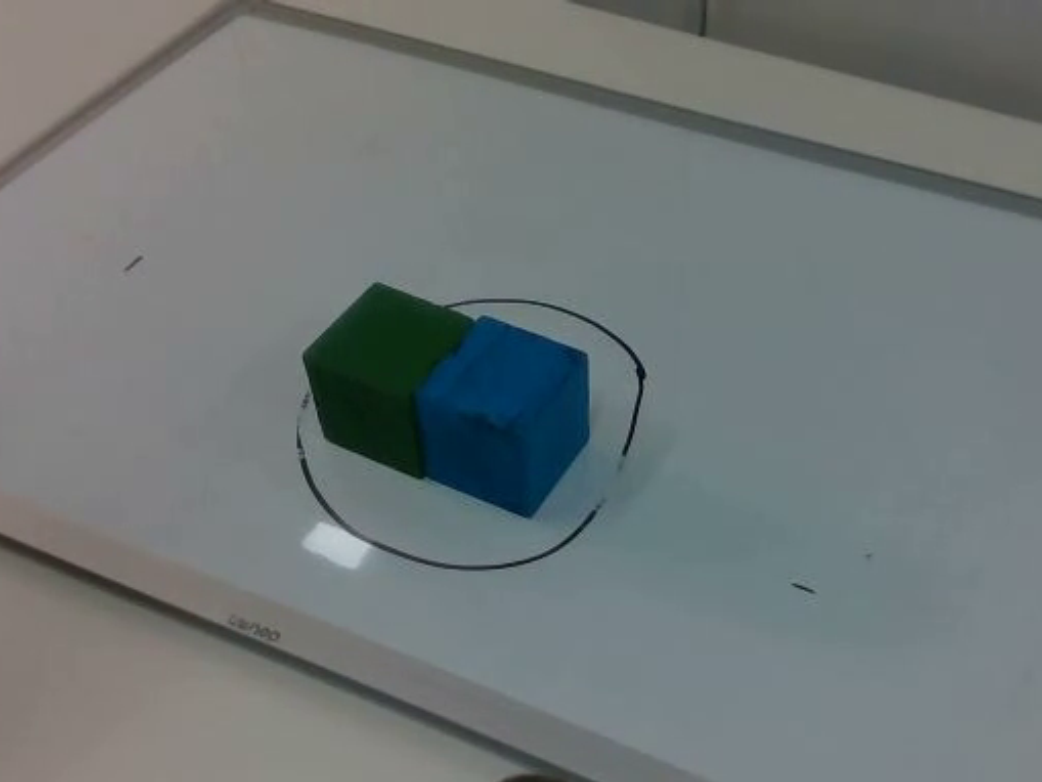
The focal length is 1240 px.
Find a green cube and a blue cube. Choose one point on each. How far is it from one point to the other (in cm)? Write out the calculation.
Green cube: pixel (367, 367), depth ≈ 48.1 cm
Blue cube: pixel (504, 404), depth ≈ 46.8 cm
Gap across the image ≈ 5.6 cm
Depth gap = 48.1 − 46.8 = 1.3 cm
Distance = √(gap across the image² + depth gap²) = √(5.6² + 1.3²) = 5.7 cm
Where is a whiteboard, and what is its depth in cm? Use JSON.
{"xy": [817, 623], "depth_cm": 46.8}
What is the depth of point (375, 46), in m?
0.74
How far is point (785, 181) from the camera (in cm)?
65.1
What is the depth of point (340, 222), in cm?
62.6
